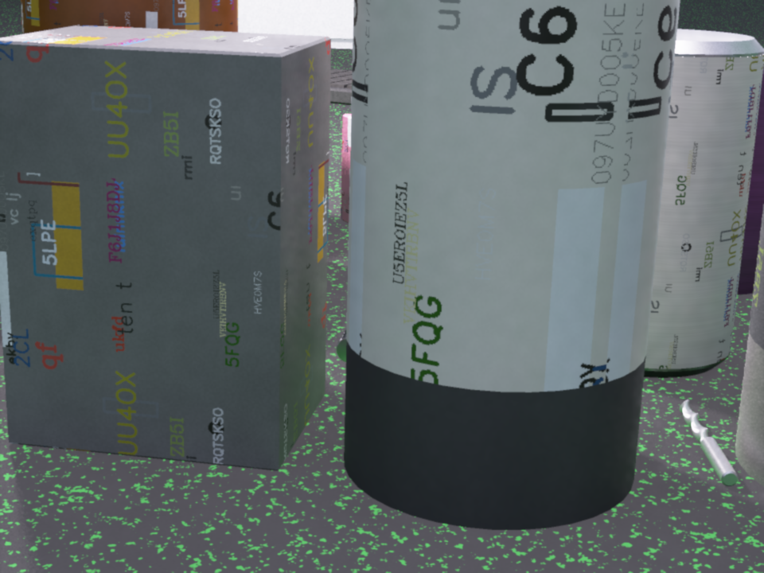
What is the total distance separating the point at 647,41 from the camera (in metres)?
0.305

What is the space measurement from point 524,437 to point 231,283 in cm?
9.4

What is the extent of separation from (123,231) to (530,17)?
0.132 meters

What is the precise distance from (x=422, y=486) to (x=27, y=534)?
0.346ft

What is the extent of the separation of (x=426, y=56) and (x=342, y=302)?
237 millimetres

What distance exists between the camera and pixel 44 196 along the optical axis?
0.349 m

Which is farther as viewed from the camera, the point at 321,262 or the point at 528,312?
the point at 321,262

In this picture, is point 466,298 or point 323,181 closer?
point 466,298

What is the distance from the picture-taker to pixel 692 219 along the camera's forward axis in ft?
1.402

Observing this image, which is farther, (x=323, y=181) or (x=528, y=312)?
(x=323, y=181)

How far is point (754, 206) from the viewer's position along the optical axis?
0.541 meters

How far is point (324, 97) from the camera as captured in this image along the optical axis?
1.257 feet

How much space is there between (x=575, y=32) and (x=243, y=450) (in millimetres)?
156

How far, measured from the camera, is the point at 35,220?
13.85 inches

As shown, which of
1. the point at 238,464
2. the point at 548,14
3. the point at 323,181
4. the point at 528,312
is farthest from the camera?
the point at 323,181

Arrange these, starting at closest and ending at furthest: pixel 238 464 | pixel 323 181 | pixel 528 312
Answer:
pixel 528 312 → pixel 238 464 → pixel 323 181

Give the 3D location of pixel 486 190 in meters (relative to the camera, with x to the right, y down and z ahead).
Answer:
(0.026, -0.024, 0.304)

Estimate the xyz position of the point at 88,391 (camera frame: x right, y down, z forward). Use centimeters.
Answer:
(-8.8, 3.2, 36.4)

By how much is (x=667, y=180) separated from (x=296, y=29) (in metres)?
1.280

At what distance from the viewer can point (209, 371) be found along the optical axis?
355 mm

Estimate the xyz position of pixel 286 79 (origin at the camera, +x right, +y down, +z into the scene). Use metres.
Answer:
(-0.026, -0.057, 0.333)

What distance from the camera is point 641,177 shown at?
31.7 centimetres

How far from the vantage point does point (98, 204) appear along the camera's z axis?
34.7cm
